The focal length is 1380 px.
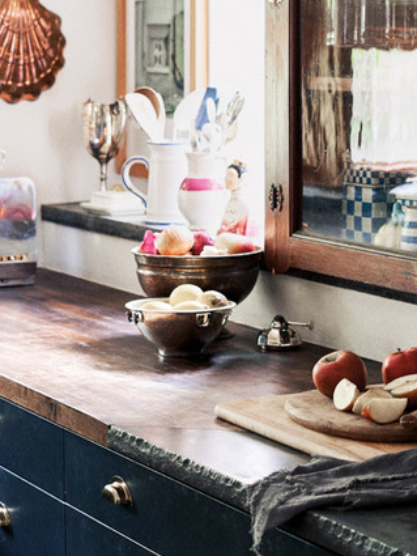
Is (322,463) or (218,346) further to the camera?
(218,346)

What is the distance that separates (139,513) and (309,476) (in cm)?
47

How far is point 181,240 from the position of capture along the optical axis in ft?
10.1

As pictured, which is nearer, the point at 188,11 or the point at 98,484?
the point at 98,484

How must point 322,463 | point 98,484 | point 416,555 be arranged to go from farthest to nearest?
1. point 98,484
2. point 322,463
3. point 416,555

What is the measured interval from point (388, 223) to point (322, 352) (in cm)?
39

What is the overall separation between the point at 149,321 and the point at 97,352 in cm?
19

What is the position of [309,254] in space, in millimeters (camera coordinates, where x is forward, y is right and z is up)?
(2915, 213, 49)

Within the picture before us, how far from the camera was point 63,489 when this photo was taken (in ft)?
8.65

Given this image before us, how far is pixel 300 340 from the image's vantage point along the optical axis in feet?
9.95

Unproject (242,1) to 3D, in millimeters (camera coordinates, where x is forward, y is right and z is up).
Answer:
(3747, 92, 757)

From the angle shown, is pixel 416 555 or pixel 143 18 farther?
pixel 143 18

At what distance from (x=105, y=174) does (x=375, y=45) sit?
4.97 feet

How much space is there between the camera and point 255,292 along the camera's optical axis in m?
3.28

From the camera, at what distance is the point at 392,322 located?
9.26ft

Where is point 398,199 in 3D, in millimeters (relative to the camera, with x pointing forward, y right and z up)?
(2685, 372, 153)

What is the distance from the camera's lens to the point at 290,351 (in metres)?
3.00

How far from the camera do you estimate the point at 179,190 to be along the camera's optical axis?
3408 millimetres

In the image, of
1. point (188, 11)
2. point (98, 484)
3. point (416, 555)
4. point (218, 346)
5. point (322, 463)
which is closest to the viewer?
point (416, 555)

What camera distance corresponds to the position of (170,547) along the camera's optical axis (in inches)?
89.7

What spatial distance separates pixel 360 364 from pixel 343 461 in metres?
0.33

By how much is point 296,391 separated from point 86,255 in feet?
5.05

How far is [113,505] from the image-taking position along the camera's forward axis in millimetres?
2459
